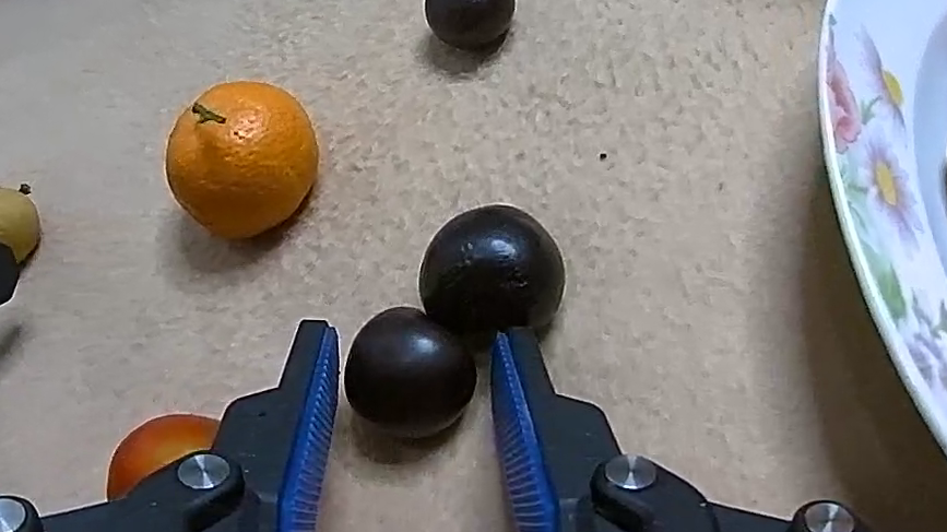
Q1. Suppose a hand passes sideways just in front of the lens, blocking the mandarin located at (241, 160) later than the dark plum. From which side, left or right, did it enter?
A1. right

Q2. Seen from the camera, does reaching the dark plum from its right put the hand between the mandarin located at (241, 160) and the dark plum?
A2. no

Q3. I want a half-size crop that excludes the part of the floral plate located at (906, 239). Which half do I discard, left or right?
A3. right

